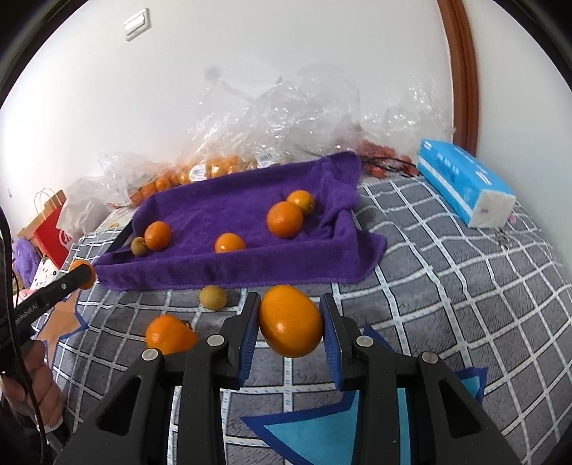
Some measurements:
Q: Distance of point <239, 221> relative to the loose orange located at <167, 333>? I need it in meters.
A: 0.183
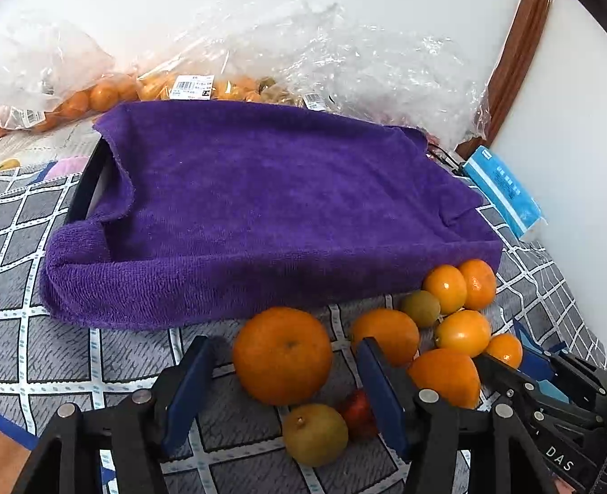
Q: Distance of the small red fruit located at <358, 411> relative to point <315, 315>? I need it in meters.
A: 0.056
